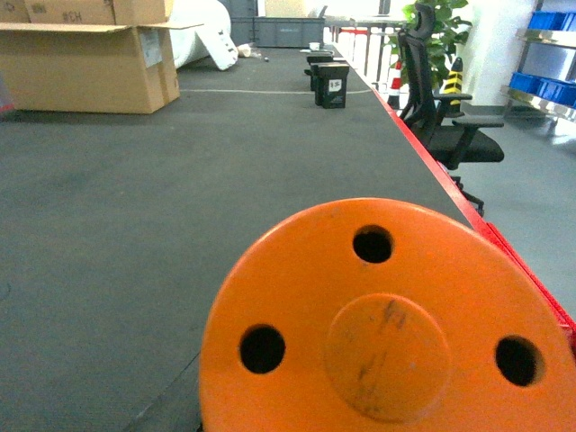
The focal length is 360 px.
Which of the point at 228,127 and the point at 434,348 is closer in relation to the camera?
the point at 434,348

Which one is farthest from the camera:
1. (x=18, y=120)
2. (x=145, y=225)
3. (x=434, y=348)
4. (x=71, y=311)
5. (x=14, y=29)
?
(x=18, y=120)

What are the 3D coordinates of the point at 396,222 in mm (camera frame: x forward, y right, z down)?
(85, 24, 0)

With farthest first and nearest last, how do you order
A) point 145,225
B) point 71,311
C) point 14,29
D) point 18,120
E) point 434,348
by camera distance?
point 18,120 → point 14,29 → point 145,225 → point 71,311 → point 434,348

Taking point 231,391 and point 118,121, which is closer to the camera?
point 231,391

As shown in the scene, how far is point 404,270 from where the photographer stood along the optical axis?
80 millimetres

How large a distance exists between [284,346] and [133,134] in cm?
103.2

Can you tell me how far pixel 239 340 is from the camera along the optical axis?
0.078 m

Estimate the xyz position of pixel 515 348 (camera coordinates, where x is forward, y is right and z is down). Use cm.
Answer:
(7.7, 4.7, 2.6)

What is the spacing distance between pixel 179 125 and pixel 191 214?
53.2 cm

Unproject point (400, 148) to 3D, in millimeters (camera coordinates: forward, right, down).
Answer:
(908, 266, -190)

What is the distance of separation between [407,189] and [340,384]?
2.241 feet

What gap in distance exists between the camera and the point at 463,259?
0.079 metres

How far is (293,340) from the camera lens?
0.077 m

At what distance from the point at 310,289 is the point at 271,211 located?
0.552 m

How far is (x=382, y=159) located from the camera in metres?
0.842

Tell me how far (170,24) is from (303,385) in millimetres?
1237

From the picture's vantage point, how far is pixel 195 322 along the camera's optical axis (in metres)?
0.406

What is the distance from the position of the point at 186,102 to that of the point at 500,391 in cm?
136.5

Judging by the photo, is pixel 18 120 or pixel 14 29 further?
pixel 18 120

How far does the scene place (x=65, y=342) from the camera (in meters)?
0.381

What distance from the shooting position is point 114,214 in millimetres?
612

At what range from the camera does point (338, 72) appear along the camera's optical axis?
116.0 cm
